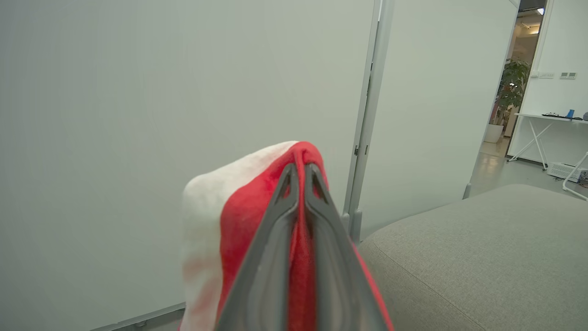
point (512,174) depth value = 263.8 centimetres.
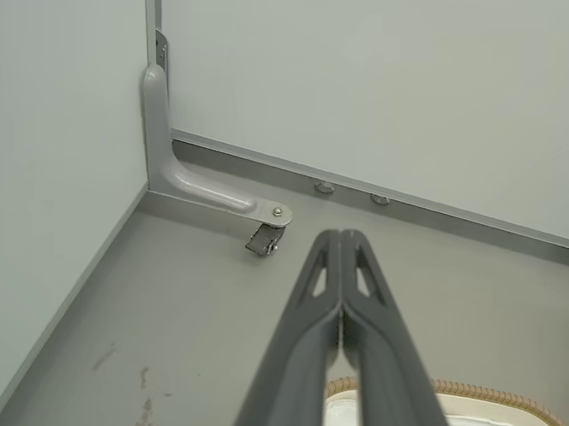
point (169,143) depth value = 57.2 centimetres.
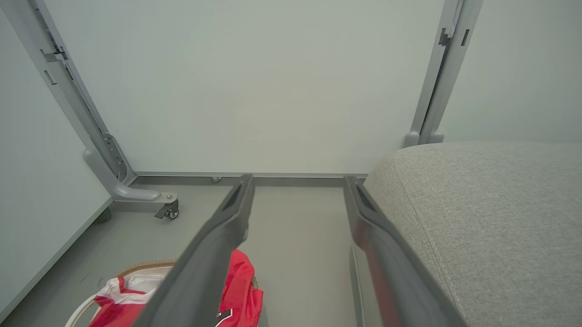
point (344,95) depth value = 59.7 centimetres.
